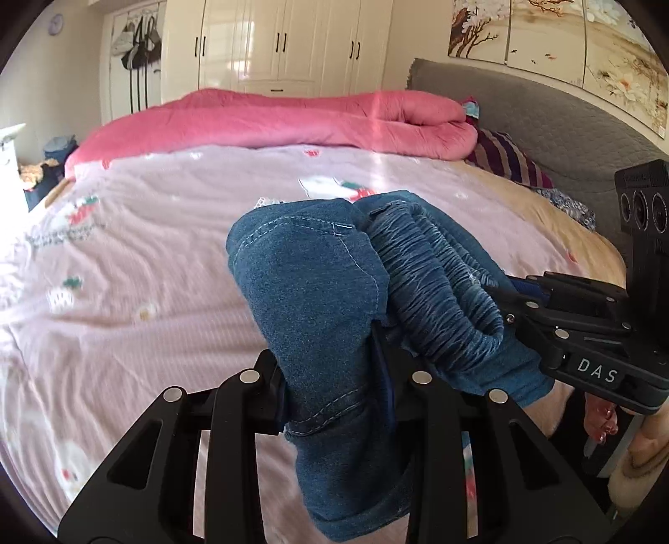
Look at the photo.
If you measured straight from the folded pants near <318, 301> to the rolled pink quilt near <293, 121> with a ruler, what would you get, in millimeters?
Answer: Roughly 670mm.
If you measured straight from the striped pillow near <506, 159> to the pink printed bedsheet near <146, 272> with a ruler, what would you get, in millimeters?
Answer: Roughly 1240mm.
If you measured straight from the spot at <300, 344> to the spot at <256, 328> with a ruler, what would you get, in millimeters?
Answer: Roughly 153mm.
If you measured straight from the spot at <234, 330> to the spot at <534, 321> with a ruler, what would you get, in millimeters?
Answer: Roughly 227mm.
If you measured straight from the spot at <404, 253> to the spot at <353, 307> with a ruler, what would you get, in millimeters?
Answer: Roughly 46mm.
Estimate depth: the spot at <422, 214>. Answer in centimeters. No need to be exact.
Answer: The camera is 15cm from the spot at <422, 214>.
